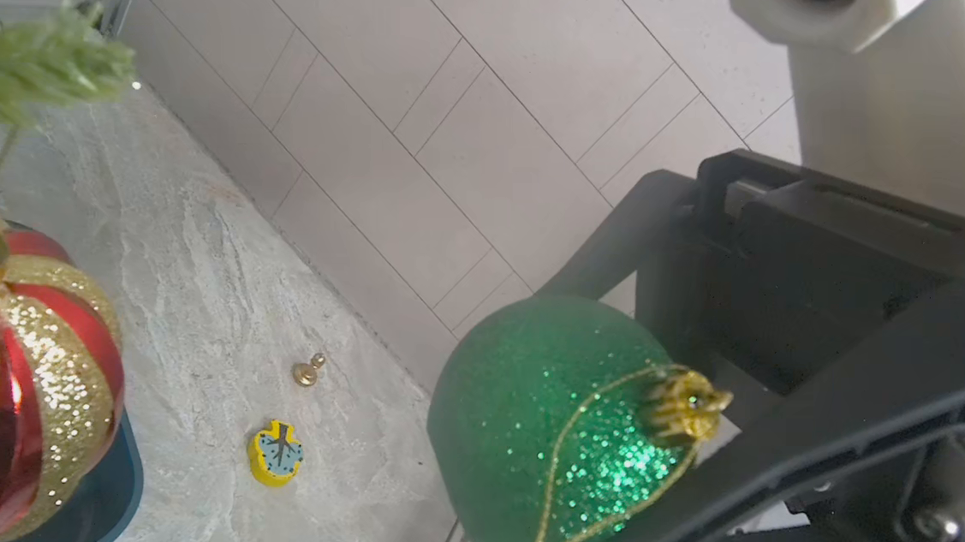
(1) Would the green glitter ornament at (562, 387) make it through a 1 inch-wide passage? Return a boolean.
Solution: False
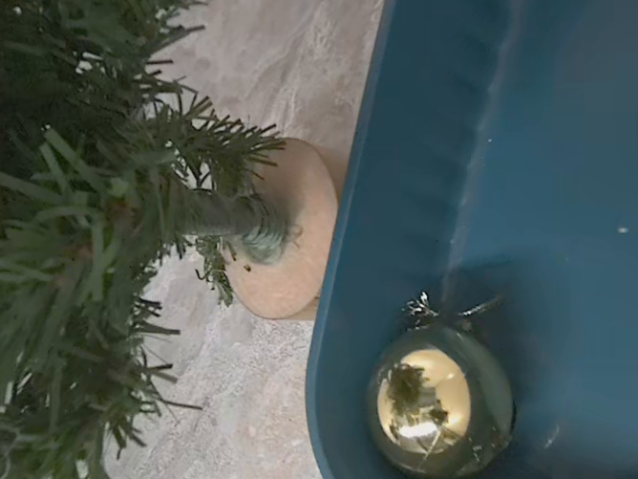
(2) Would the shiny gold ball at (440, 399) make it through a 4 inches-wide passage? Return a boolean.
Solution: True
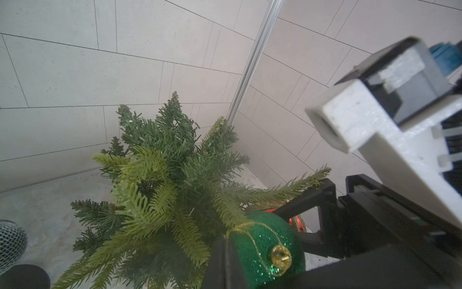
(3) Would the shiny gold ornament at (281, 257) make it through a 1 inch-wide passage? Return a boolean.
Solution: True
